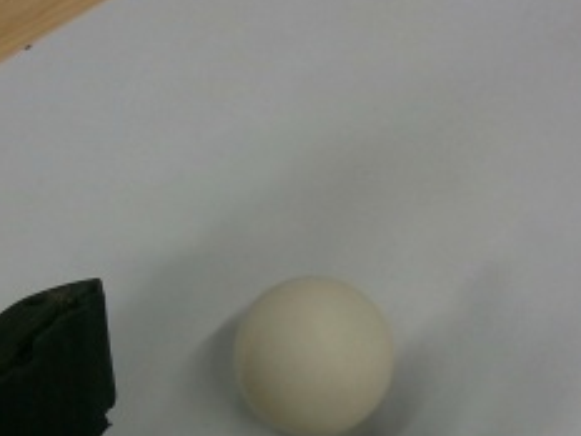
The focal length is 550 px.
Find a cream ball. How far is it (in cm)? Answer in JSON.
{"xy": [314, 354], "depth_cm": 12.4}
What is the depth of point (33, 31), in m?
0.24
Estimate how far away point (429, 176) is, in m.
0.19
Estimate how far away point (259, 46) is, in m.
0.21
